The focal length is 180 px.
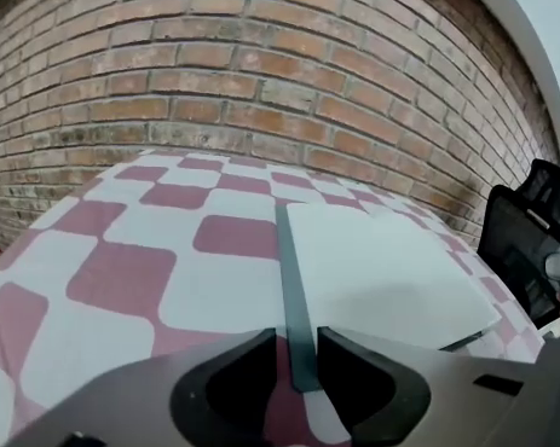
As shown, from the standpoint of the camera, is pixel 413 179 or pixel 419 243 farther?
pixel 413 179

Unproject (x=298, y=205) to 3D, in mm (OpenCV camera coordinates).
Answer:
(26, -25, 260)

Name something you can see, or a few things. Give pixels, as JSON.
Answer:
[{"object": "brick wall", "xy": [271, 61]}]

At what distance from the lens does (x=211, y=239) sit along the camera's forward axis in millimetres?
170

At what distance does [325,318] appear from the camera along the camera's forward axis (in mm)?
118

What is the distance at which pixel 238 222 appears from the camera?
201 millimetres

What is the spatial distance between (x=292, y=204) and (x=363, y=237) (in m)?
0.108

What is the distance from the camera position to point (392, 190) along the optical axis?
0.482 metres

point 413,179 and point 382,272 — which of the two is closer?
point 382,272

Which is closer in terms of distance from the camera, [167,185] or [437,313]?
[437,313]

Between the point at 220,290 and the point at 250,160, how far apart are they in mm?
352

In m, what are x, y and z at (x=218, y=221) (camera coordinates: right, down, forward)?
(-0.067, -0.002, 0.196)

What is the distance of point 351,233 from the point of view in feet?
0.746

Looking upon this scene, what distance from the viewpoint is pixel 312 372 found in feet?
0.282

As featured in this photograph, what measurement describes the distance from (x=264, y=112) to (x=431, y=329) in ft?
1.480

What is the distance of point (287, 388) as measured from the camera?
78 millimetres

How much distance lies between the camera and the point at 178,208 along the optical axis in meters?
0.202

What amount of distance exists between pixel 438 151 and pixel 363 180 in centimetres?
26.3
